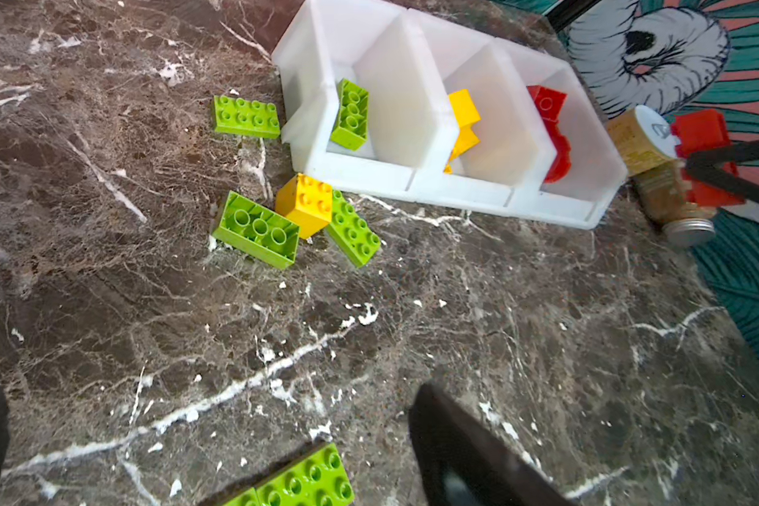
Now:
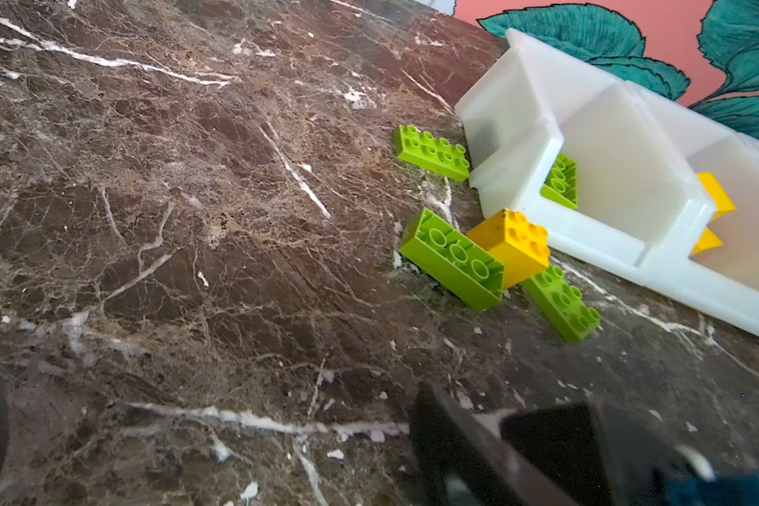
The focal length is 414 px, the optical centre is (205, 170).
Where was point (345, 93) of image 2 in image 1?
[161, 70]
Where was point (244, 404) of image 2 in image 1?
[69, 439]
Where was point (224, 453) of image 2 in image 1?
[53, 491]
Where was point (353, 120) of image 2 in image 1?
[169, 100]
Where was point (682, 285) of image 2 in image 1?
[440, 195]
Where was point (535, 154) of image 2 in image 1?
[320, 117]
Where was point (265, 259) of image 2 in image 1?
[82, 290]
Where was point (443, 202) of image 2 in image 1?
[257, 166]
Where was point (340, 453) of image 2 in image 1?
[159, 445]
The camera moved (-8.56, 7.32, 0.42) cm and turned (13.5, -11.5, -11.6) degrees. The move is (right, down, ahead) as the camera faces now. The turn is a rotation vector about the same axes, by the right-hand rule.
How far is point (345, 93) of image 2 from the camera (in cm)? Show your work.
Match in image 1: (161, 70)
Lens distortion: small
Corrected for the turn = (161, 70) rotated by (-13.5, 11.5, 11.6) degrees = (255, 171)
Shift in x = 255 − 345 = -90 px
Pixels from centre = 255 − 205 = 50 px
Depth = (focal length × move right − pixels from centre × move ahead) / shift = (414 × (-8.56) − 50 × 0.42) / (-90) = (-3543.84 − 21) / (-90) = -3564.84 / (-90) = 39.6 cm
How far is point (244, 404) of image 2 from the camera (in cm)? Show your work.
Match in image 1: (69, 439)
Lens distortion: small, but non-square pixels can throw off triangulation
Depth ≈ 20.9 cm
